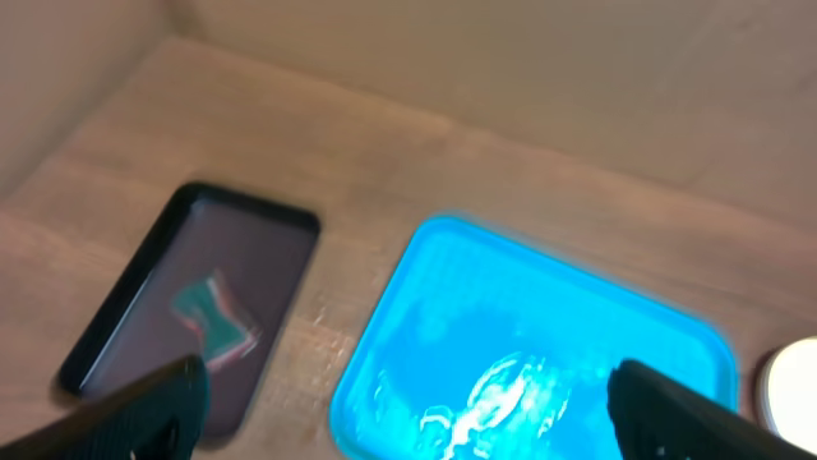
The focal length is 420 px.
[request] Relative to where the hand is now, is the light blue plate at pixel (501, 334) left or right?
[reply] right
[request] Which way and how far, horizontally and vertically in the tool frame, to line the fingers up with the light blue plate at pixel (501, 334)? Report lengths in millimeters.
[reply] right: 107 mm / down: 254 mm
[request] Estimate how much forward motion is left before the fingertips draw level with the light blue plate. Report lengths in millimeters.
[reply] ~318 mm
